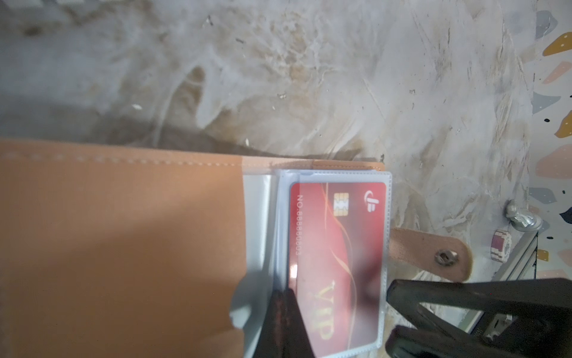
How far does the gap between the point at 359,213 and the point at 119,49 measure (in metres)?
0.112

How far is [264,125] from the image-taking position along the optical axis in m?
0.089

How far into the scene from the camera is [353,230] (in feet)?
0.339

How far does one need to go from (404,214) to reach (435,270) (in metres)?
0.051

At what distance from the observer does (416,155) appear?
15.5cm

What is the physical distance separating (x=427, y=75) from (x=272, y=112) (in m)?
0.139

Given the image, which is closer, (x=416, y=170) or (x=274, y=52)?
(x=274, y=52)

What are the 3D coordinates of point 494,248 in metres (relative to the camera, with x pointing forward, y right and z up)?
(0.260, 0.274, -0.076)

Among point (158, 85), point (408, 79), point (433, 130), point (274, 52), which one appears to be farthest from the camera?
point (433, 130)

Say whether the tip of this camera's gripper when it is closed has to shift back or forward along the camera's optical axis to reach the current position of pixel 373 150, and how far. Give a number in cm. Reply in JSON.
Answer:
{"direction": "forward", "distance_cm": 3.3}

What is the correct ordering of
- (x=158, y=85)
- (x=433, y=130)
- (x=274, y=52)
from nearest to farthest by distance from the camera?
(x=158, y=85)
(x=274, y=52)
(x=433, y=130)

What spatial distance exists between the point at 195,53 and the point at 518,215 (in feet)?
1.351

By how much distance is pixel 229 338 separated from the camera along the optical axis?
0.267ft

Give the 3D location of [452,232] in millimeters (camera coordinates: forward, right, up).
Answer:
(199, 169, -43)

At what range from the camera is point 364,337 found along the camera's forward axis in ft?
0.371

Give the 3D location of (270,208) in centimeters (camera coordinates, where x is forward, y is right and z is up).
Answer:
(8.8, -0.6, -0.9)

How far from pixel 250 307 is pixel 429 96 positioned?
0.186 metres

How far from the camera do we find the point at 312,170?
0.092 metres

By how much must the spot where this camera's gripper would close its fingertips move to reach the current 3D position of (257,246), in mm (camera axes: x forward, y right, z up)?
(-9, -11, 26)

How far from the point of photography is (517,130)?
0.281 metres

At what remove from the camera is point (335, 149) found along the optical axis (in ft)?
0.367

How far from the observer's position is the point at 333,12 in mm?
103

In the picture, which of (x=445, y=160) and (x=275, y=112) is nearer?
(x=275, y=112)

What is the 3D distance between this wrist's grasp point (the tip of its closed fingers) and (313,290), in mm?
15

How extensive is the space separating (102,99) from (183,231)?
0.146 ft

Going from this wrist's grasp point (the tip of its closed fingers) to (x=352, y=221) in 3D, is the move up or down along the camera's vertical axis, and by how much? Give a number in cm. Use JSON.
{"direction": "up", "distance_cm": 3.3}
